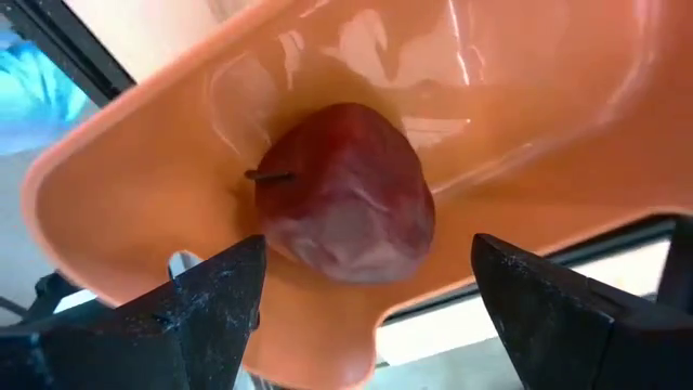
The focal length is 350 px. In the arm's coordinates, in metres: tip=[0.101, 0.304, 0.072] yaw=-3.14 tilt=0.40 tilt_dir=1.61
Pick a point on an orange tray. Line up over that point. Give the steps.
Orange tray: at (141, 185)
Going straight down, the gripper lands at: (374, 210)
Gap right in the picture ~ -0.075 m
Gap up in the picture ~ 0.013 m
Picture right, in the arm's axes = (cos(yaw), sin(yaw)) = (cos(-3.14), sin(-3.14)) = (-1.000, -0.002)
Picture up, in the arm's axes = (-sin(yaw), cos(yaw)) = (0.002, -1.000)
Move = gap right * picture right + gap up * picture up = -0.075 * (-1.000, -0.002) + 0.013 * (0.002, -1.000) = (0.075, -0.013) m
Target = tip + move = (0.101, 0.304) + (0.075, -0.013) = (0.176, 0.291) m
Distance to move = sqrt(0.075**2 + (-0.013)**2) = 0.076 m
Already lined up (within 0.02 m)? 0.076 >= 0.02, so no
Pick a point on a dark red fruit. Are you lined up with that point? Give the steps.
Dark red fruit: at (345, 194)
Going straight down, the gripper lands at: (374, 210)
Gap right in the picture ~ -0.009 m
Gap up in the picture ~ 0.007 m
Picture right, in the arm's axes = (cos(yaw), sin(yaw)) = (cos(-3.14), sin(-3.14)) = (-1.000, -0.002)
Picture up, in the arm's axes = (-sin(yaw), cos(yaw)) = (0.002, -1.000)
Move = gap right * picture right + gap up * picture up = -0.009 * (-1.000, -0.002) + 0.007 * (0.002, -1.000) = (0.009, -0.007) m
Target = tip + move = (0.101, 0.304) + (0.009, -0.007) = (0.110, 0.297) m
Distance to move = sqrt(0.009**2 + (-0.007)**2) = 0.011 m
Lined up (within 0.02 m)? 0.011 < 0.02, so yes
